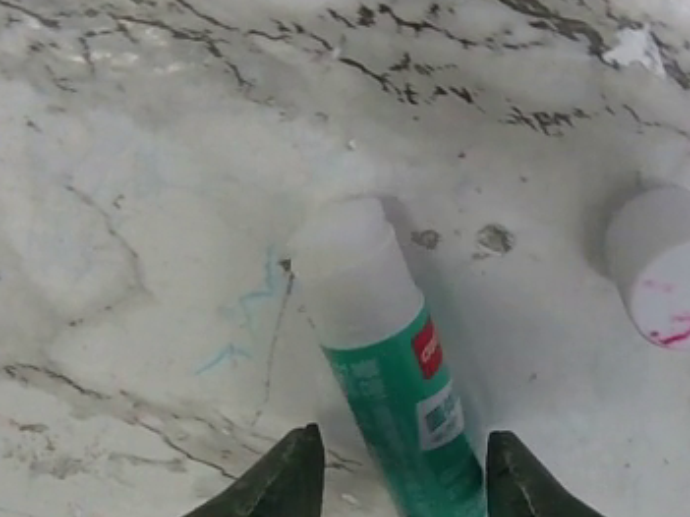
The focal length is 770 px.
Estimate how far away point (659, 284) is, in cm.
11.7
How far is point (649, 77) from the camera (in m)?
0.120
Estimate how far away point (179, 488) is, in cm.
16.8
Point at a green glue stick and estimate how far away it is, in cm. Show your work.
Position in the image: (362, 299)
Edges: (352, 413), (449, 370)
Size in the image = sqrt((449 - 352)^2 + (413 - 370)^2) = 106 px
Actual size: about 1.8 cm
Distance = focal length * actual size / size in the image = 770 * 1.8 / 106 = 13.1 cm
